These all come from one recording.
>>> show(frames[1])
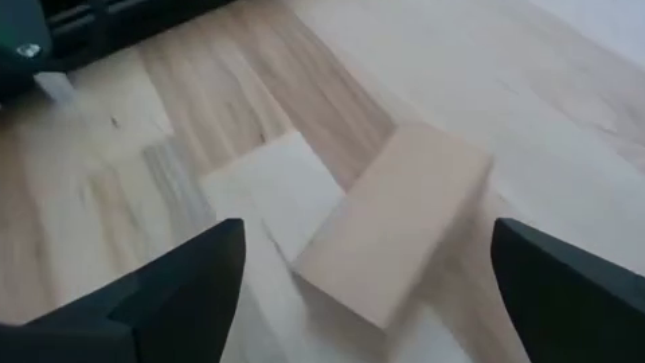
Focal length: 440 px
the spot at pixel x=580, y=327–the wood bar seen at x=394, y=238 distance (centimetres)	4.7
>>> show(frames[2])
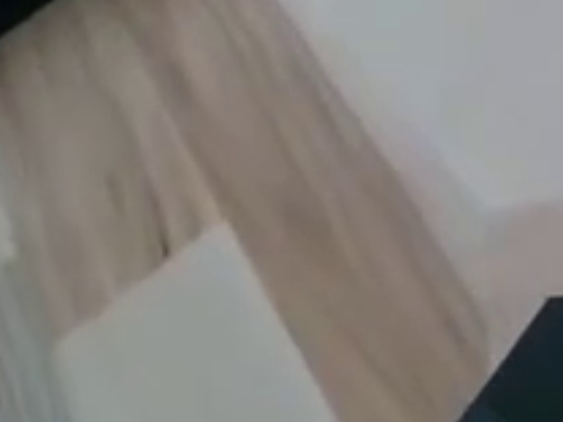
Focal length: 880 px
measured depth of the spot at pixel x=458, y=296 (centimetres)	15.7
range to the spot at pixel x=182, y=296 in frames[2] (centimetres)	18.9
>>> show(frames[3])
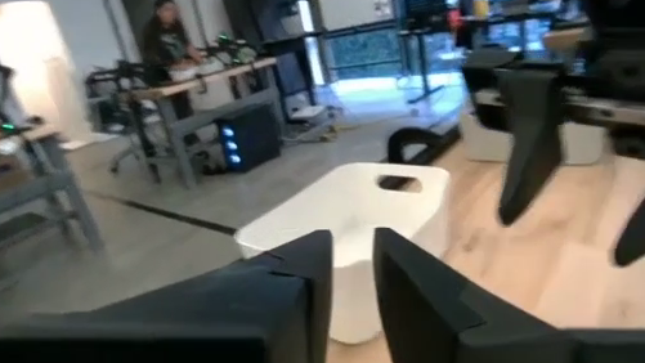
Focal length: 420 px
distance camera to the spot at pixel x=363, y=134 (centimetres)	392.8
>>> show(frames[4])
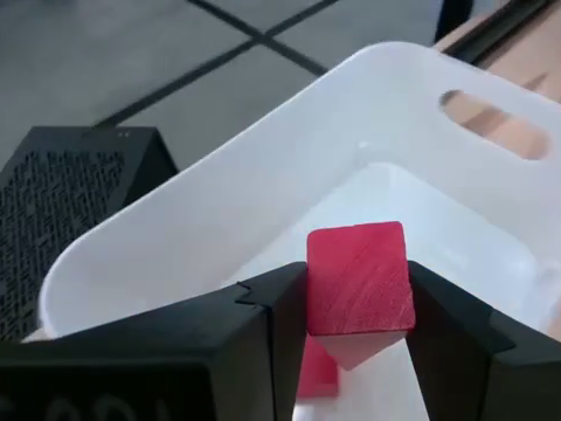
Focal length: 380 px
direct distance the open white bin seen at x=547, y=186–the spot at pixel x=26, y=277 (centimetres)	63.0
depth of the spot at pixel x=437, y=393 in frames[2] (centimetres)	15.0
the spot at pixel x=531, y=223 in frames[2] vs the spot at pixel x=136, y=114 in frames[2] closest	spot at pixel x=531, y=223 in frames[2]
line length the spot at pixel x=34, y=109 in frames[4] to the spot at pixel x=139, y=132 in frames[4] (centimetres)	147.6
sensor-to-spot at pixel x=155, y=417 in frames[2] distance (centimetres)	17.7
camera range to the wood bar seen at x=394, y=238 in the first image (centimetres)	11.2
